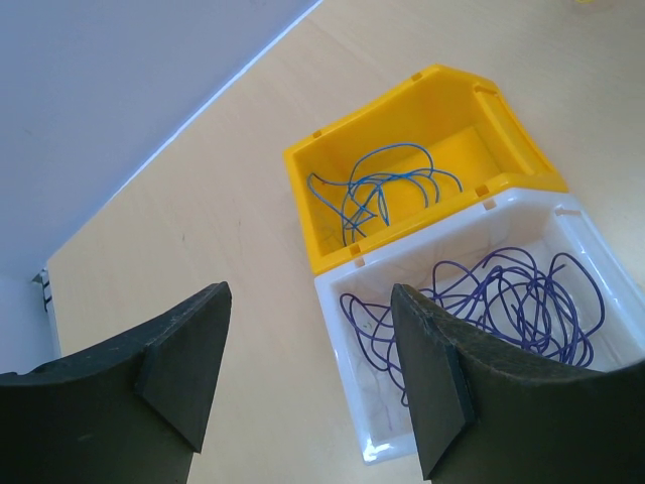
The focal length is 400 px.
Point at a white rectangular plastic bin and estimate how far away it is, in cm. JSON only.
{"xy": [547, 224], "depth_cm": 26.3}
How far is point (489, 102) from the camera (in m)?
0.304
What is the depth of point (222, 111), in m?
0.515
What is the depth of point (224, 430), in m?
0.350
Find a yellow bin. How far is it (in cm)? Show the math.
Location: (450, 111)
Edge pixels: (295, 197), (518, 122)
Span in pixels = sqrt((518 - 295)^2 + (197 - 122)^2) = 235 px
Physical span ≈ 17.8 cm
Depth = focal length * physical span / span in pixels = 400 * 17.8 / 235 = 30.3 cm
